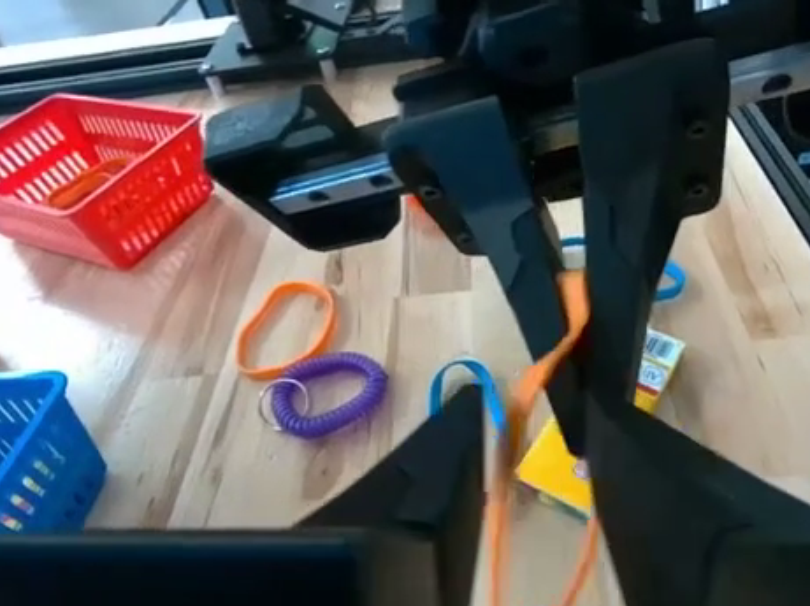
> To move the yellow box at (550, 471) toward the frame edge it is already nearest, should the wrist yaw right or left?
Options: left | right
left
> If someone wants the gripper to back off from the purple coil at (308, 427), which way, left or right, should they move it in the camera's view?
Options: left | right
right
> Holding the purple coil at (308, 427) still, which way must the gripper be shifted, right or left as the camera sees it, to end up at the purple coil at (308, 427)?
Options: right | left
left
